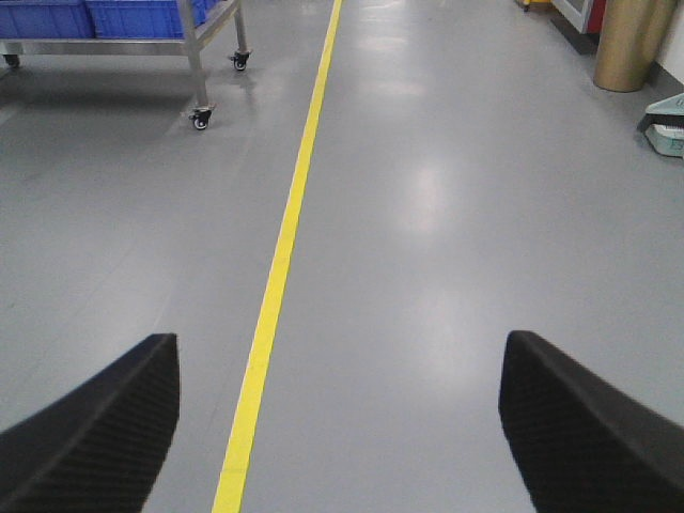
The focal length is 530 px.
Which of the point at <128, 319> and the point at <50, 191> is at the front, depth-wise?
the point at <128, 319>
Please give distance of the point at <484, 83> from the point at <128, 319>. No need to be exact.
2.2 m
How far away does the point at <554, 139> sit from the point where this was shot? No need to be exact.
2.3 m
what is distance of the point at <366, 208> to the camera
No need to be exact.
1.9 m
